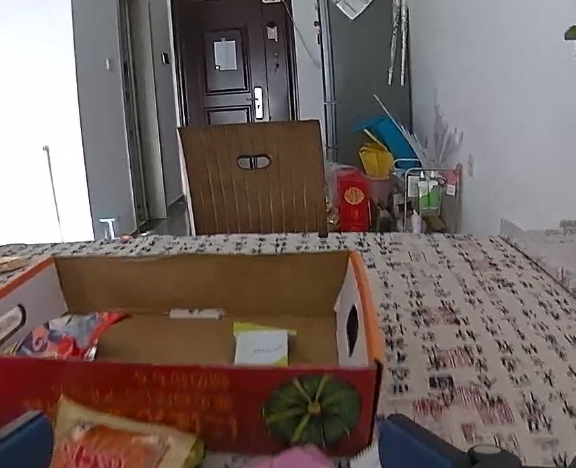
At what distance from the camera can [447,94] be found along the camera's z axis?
2263 millimetres

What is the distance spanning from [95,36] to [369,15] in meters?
1.750

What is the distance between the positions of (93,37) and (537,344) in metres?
3.200

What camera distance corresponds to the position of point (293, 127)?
140.0 cm

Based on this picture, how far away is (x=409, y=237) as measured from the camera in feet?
2.658

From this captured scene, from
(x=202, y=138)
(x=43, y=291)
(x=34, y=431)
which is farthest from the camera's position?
(x=202, y=138)

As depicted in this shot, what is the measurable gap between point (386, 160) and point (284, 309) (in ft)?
7.694

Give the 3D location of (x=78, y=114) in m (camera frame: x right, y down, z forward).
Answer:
(-1.198, -0.733, 2.715)

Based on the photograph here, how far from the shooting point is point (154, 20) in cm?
413.3

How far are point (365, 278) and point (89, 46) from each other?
302.2 cm

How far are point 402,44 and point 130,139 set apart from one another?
209.7 centimetres

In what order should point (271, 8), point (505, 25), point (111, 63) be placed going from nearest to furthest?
point (505, 25)
point (111, 63)
point (271, 8)

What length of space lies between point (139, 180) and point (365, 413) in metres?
3.816

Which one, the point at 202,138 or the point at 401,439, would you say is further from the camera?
the point at 202,138

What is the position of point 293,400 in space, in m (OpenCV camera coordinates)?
(0.004, 0.097, 0.283)

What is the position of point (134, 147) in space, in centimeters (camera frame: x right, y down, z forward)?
(-118.0, -70.0, 378.0)

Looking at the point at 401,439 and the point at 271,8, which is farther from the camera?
the point at 271,8

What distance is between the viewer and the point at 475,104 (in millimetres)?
1888

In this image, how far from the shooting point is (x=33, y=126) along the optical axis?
272.4 centimetres

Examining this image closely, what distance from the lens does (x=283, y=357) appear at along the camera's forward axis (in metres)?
0.381

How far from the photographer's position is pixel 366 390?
0.279 metres

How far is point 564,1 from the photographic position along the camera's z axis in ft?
3.449

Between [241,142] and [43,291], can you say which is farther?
[241,142]
